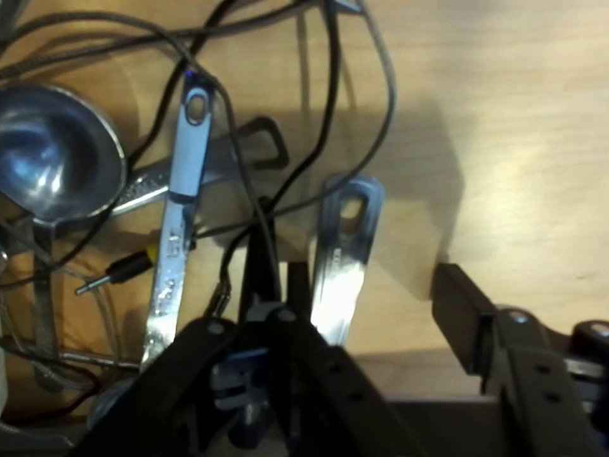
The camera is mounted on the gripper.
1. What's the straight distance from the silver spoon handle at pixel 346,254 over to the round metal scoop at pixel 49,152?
Somewhere around 10.1 centimetres.
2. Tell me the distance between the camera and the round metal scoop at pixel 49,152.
The camera is 13.9 centimetres from the round metal scoop at pixel 49,152.
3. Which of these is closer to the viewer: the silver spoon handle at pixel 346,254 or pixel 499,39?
It's pixel 499,39.
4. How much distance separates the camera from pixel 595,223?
The depth is 16.8 centimetres.
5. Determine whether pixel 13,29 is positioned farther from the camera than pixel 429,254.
No
